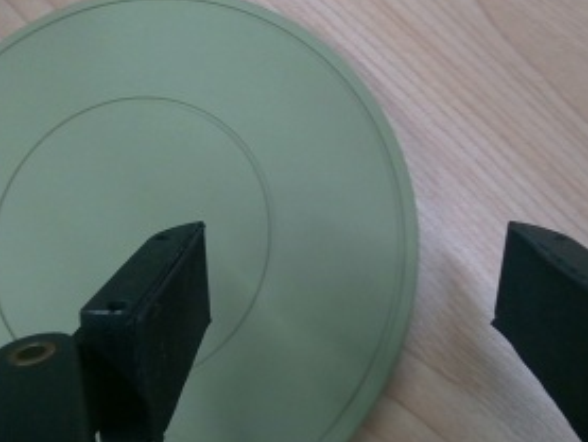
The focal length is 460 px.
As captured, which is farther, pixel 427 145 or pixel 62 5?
pixel 62 5

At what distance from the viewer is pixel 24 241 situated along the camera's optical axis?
0.12m

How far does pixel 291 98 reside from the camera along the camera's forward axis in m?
0.14

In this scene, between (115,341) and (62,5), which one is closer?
(115,341)

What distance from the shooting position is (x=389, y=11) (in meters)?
0.15

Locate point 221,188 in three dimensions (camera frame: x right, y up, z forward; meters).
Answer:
(-0.021, 0.010, 0.136)

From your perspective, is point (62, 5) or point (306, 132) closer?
point (306, 132)

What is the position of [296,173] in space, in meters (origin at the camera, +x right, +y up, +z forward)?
(0.001, 0.014, 0.135)

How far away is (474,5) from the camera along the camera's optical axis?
14.6 cm

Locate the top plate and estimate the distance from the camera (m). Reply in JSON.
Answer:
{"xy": [130, 181], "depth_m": 0.125}

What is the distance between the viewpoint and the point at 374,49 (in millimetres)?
149

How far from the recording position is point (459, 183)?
13.7 centimetres

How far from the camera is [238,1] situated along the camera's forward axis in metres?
0.15

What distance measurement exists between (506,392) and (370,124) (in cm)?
8.5

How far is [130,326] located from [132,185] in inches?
2.73

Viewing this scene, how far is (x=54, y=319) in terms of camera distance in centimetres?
11.7

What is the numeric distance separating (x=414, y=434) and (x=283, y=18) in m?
0.13

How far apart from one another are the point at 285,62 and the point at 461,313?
92mm
